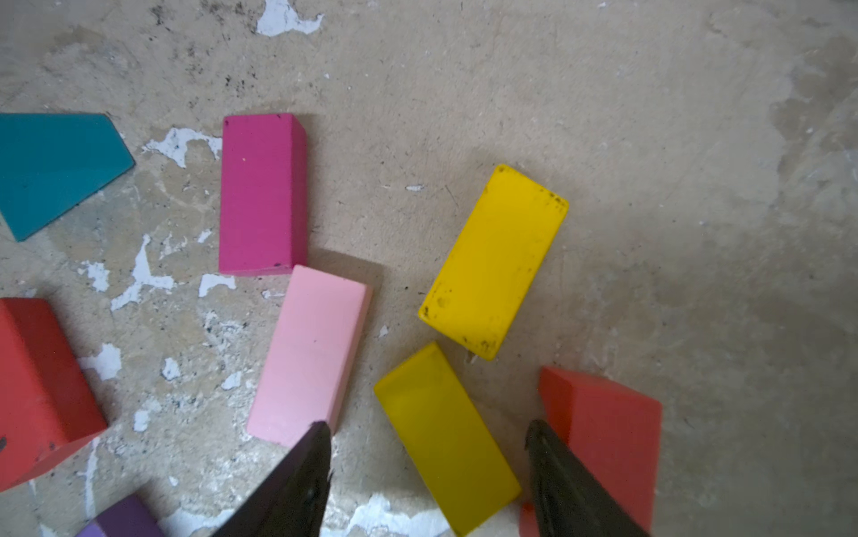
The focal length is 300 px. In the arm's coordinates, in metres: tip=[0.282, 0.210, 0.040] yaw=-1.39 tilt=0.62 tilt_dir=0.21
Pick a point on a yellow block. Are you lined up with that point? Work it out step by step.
Yellow block: at (446, 437)
Spot straight below the gripper: (425, 421)
Offset right in the picture ≈ 0.007 m
Offset up in the picture ≈ -0.004 m
Picture right, in the arm's axes = (cos(yaw), sin(yaw)) = (cos(-1.39), sin(-1.39)) = (0.180, -0.984)
Picture up, in the arm's axes = (-sin(yaw), cos(yaw)) = (0.984, 0.180)
Move = offset right · picture right + offset up · picture up = 0.007 · (0.180, -0.984) + (-0.004) · (0.984, 0.180) = (-0.003, -0.008) m
New position = tip + move = (0.282, 0.210) + (-0.003, -0.008) = (0.279, 0.202) m
Length of the move = √((-0.003)² + (-0.008)²) = 0.009 m
Lined up (within 0.02 m)? 0.009 < 0.02, so yes
